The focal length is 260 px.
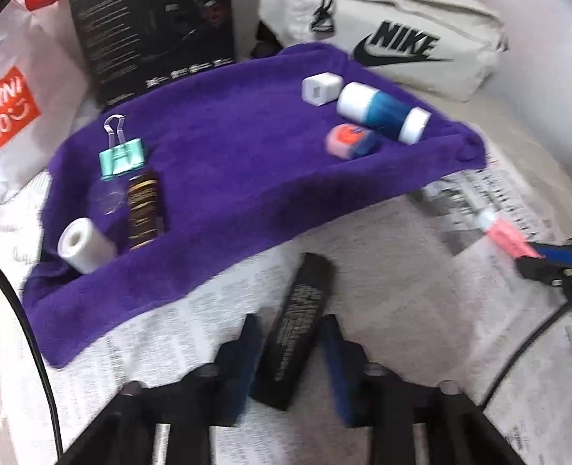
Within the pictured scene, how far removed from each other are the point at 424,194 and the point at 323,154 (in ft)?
0.274

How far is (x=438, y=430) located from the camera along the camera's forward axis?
0.152ft

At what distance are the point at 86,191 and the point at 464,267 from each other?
30.6cm

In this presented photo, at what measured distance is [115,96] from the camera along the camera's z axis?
268 millimetres

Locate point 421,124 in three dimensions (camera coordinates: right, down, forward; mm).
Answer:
(106, -89, 170)

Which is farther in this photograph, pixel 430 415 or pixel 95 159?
pixel 95 159

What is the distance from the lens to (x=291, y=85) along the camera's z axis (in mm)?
260

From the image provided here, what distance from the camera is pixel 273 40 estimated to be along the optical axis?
33.4 cm

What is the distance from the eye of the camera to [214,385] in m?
0.069

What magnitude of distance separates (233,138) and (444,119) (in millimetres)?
183

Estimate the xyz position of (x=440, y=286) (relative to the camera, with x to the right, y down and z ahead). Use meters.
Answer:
(0.094, 0.031, 0.132)

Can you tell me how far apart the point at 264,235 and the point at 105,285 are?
0.089 meters

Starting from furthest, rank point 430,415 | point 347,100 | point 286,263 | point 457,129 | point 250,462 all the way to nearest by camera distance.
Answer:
1. point 347,100
2. point 457,129
3. point 286,263
4. point 250,462
5. point 430,415

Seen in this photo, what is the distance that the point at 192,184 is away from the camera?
174mm

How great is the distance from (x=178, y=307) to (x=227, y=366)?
0.064 metres

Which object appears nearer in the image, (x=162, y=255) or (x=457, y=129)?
(x=162, y=255)

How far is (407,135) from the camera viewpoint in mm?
181

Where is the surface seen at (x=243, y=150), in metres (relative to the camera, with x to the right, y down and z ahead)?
(-0.033, -0.065, 0.194)

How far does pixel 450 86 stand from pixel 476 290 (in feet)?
1.038

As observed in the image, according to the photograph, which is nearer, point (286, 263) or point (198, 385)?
point (198, 385)

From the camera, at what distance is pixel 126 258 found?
10.5 centimetres

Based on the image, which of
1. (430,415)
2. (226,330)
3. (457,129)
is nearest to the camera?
(430,415)

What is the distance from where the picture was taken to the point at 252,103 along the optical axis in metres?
0.239
